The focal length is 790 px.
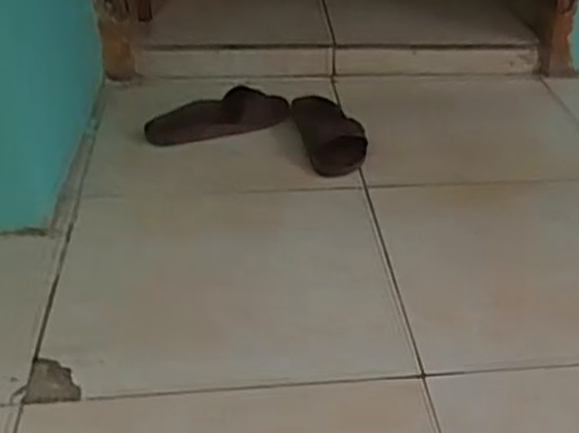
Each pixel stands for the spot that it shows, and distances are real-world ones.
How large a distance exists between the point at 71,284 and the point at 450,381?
1.448 ft

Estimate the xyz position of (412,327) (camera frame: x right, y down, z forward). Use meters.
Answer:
(0.134, 0.121, 0.851)

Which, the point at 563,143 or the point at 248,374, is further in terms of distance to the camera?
the point at 563,143

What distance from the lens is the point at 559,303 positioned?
2.894ft

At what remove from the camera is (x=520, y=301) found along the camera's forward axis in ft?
2.866

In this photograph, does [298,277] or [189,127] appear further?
[189,127]

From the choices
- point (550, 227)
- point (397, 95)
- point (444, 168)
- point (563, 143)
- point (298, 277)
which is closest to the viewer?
point (298, 277)

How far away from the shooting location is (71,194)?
1117 millimetres

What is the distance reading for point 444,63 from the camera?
59.96 inches

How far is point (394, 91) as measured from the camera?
1517 millimetres

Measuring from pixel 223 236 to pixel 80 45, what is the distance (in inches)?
19.86

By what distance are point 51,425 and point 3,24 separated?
2.393 ft

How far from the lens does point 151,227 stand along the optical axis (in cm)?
103.9

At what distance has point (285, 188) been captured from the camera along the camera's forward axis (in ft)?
3.695

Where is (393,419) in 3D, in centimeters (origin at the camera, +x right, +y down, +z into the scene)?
(10.0, 19.7, 75.4)

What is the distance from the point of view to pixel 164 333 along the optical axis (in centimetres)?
85.7

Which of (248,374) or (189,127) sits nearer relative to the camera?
(248,374)

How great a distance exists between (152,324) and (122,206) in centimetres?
27.7

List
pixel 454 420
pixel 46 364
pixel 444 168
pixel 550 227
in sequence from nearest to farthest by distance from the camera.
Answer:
pixel 454 420 < pixel 46 364 < pixel 550 227 < pixel 444 168

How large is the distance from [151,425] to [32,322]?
22.0 cm

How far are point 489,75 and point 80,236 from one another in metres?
0.878

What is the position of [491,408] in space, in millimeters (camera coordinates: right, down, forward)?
(200, 190, 762)

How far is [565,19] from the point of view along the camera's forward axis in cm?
157.6
